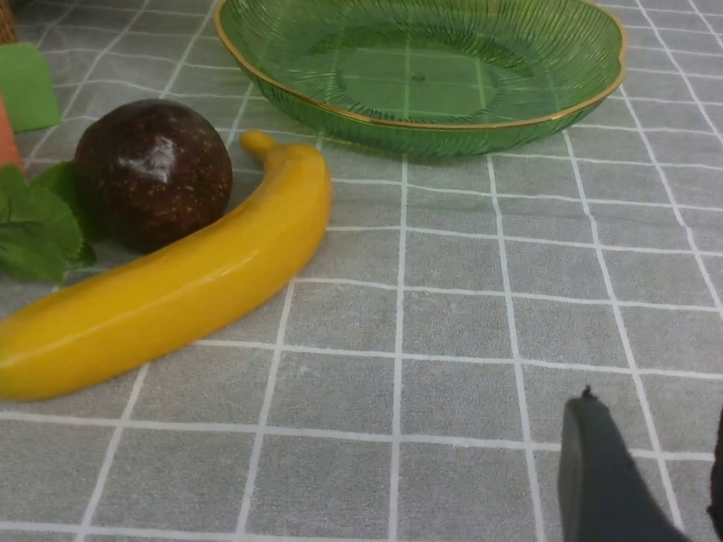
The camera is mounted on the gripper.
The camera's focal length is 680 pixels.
<question>What's the distance to point (108, 45) from the camera position? Give it in centimeters. No need to be exact.</question>
<answer>It's roughly 47 cm from the lens.</answer>
<question>Please report the distance between the lens and point (651, 250). Give it in centimeters. No need to be exact.</question>
<answer>Its depth is about 33 cm.</answer>
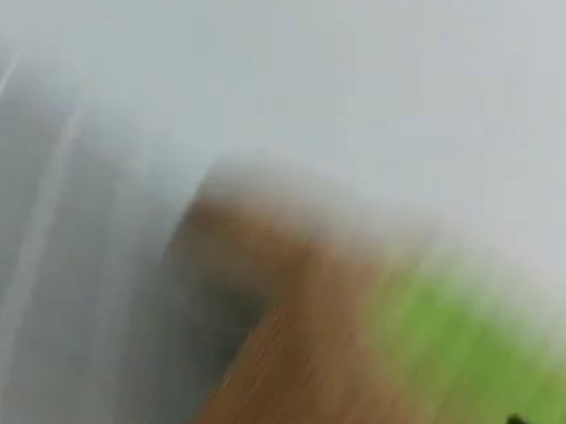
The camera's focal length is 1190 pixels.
<question>What's the distance to point (456, 268) from the camera position? Give it in centimeters. No need to be exact.</question>
<answer>It's roughly 81 cm from the lens.</answer>
<question>Please report the distance between the lens and point (254, 359). Give it in centimeters. No need to be exact.</question>
<answer>Its depth is about 44 cm.</answer>
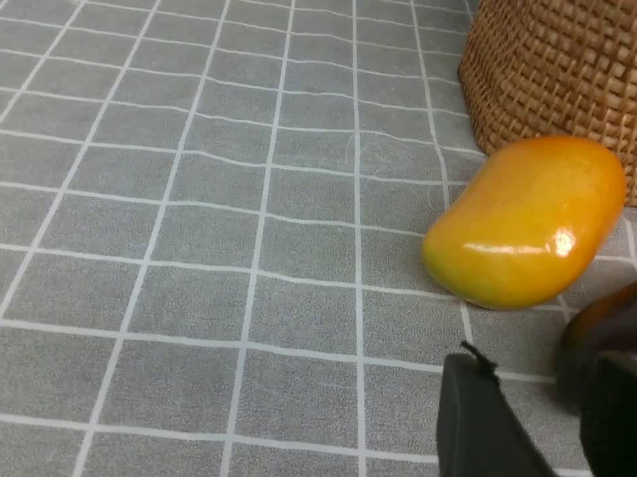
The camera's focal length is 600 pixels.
<question>What's the distance to point (100, 49) from the camera position? Give it in centimeters. No need to be exact.</question>
<answer>It's roughly 39 cm from the lens.</answer>
<question>Please report the distance between the lens and point (174, 302). Give it in centimeters. No need to be exact.</question>
<answer>Its depth is about 25 cm.</answer>
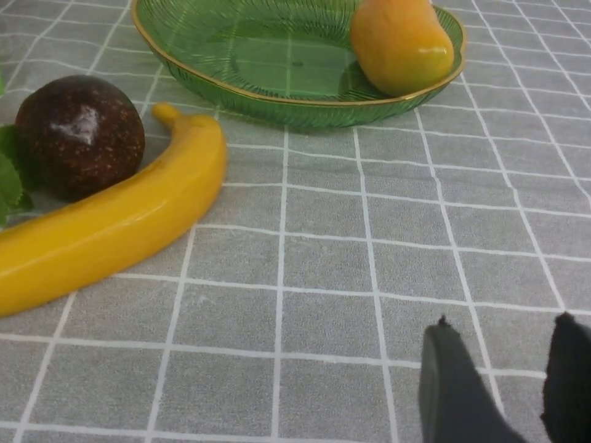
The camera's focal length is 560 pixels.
<question>What's the distance to point (273, 27) from the camera position? Give it in centimeters. No need to be exact.</question>
<answer>It's roughly 51 cm from the lens.</answer>
<question>Please report the distance between the lens and point (508, 209). Give it in centimeters. No need to be exact.</question>
<answer>Its depth is about 35 cm.</answer>
